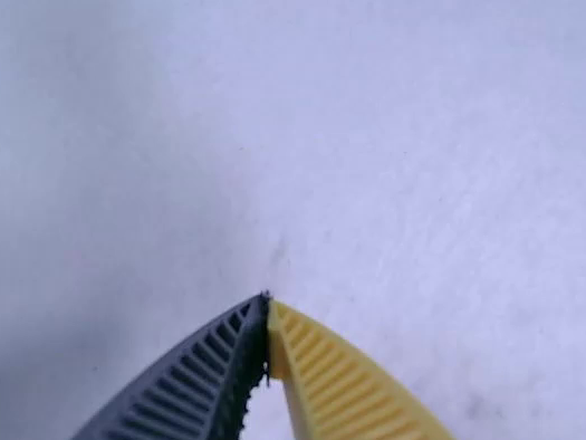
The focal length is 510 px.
line length the white table near column 441, row 123 to the spot at column 38, row 50 (m) ... 0.142
lens-to-spot at column 140, row 208 distance (m) ... 0.164
farther object (the spot at column 459, row 61 | the spot at column 325, row 426) ... spot at column 459, row 61
the white table near column 441, row 123 z-depth (m) ... 0.183
the spot at column 51, row 330 depth (from camera) (m) ... 0.153
